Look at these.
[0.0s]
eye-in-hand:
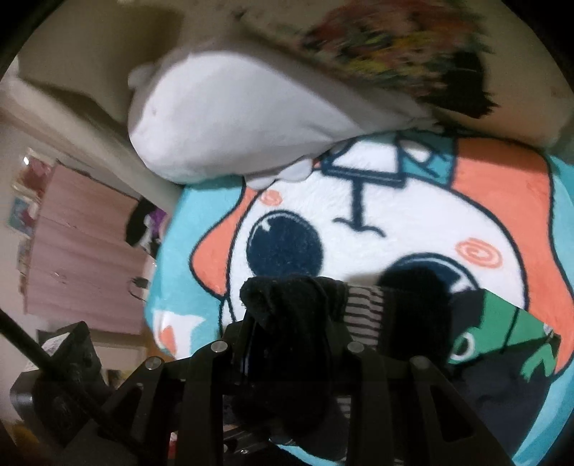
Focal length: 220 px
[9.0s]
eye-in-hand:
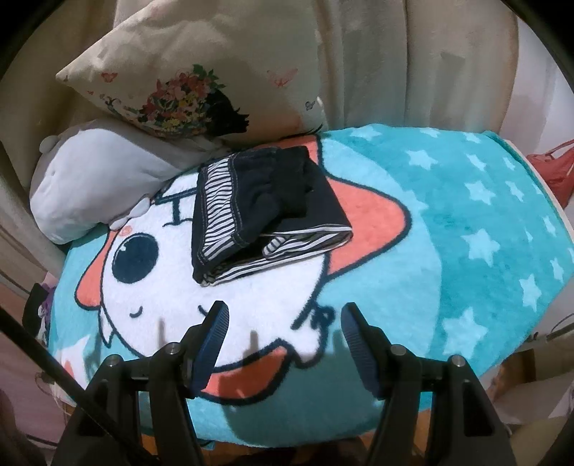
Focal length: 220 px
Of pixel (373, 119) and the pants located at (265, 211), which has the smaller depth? the pants located at (265, 211)
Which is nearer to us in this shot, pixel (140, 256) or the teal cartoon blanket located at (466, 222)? the teal cartoon blanket located at (466, 222)
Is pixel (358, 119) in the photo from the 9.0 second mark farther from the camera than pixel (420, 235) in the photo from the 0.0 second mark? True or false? true
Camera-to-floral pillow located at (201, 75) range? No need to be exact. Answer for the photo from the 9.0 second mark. roughly 19 centimetres
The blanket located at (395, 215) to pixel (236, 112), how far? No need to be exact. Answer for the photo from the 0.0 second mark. roughly 18 centimetres
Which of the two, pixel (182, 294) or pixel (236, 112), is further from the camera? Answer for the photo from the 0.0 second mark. pixel (182, 294)
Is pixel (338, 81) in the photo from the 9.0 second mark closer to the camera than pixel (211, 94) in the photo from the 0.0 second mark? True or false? false
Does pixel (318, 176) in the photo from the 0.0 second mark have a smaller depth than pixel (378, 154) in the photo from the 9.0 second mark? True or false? true
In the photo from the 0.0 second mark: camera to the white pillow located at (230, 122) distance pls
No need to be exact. roughly 19 centimetres
